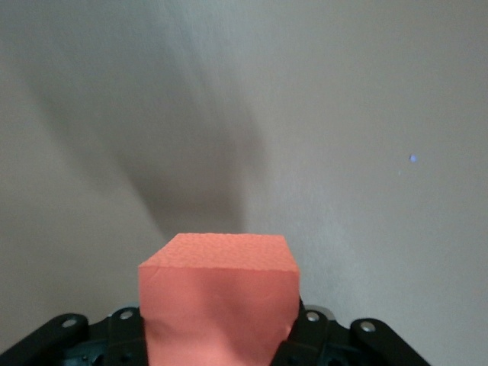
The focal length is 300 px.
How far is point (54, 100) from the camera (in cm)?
20.9
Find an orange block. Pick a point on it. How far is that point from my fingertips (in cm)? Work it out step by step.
Where the fingertips would meet: pixel (227, 298), depth ~ 16.4 cm
Orange block: pixel (219, 293), depth ~ 10.5 cm
Ahead = object depth - fingertip depth = 10.5 - 16.4 = -5.9 cm
Right of the fingertips ~ 0.1 cm
Down from the fingertips ~ -2.4 cm
Distance = sqrt(ahead**2 + right**2 + down**2) = sqrt((-5.9)**2 + 0.1**2 + (-2.4)**2) = 6.4 cm
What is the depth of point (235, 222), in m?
0.234
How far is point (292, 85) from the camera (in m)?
0.213
